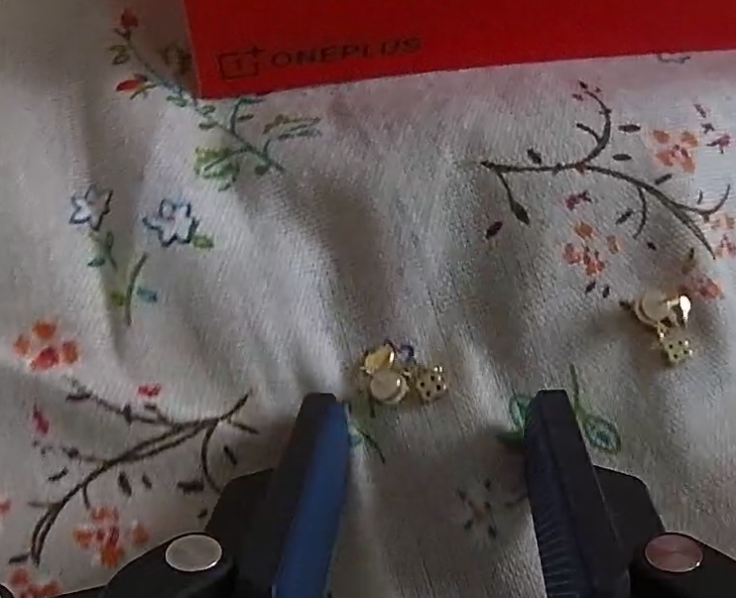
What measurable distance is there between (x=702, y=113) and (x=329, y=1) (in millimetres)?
85

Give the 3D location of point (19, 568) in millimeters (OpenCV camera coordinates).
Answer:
(-58, 46, 105)

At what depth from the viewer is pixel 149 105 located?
0.451 feet

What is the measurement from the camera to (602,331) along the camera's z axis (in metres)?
0.13

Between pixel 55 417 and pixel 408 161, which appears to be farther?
pixel 408 161

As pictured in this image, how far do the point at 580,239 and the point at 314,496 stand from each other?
7.2 centimetres

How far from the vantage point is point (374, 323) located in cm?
12.7

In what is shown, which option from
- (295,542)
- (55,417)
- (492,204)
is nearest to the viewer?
(295,542)

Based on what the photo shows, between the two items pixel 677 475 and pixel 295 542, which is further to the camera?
pixel 677 475

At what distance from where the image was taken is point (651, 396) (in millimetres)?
124

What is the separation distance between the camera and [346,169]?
0.446 feet

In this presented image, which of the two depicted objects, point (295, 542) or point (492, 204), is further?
point (492, 204)

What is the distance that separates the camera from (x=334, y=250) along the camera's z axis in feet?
0.43

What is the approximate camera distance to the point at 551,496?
0.09m

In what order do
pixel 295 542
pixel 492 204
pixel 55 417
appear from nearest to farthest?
pixel 295 542 < pixel 55 417 < pixel 492 204

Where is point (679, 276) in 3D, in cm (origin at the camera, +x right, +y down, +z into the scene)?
(6.1, -0.4, 13.2)

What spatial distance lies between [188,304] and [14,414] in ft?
0.12

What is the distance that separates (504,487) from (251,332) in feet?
0.16

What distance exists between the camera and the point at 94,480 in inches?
4.37

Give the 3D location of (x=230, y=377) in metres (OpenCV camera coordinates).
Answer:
(-0.023, 0.013, 0.119)

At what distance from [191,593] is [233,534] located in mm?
15

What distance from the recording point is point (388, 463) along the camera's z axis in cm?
11.8

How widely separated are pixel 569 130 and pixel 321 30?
54 millimetres
